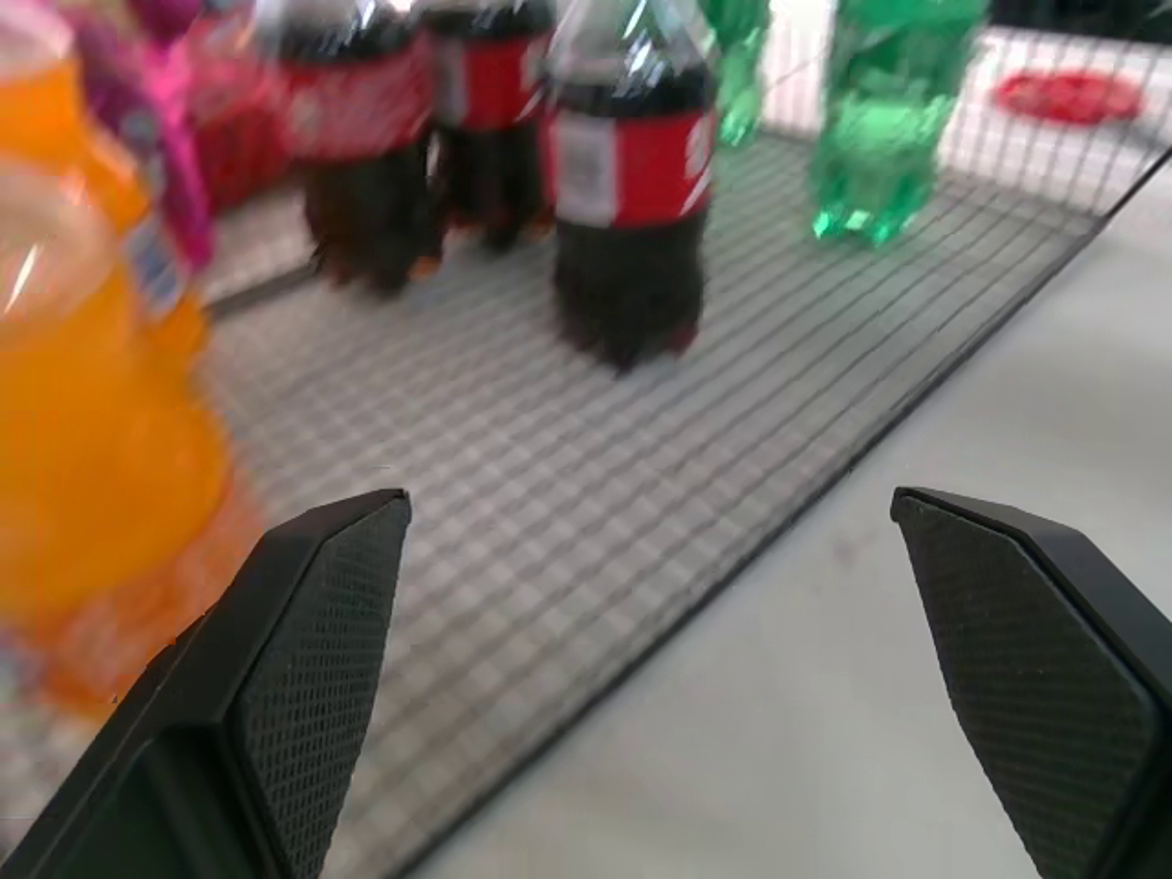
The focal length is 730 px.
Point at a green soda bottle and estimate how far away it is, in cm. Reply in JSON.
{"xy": [901, 54], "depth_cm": 29.7}
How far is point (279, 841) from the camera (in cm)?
6.3
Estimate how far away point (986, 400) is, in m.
0.261
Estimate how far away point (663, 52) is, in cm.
22.0
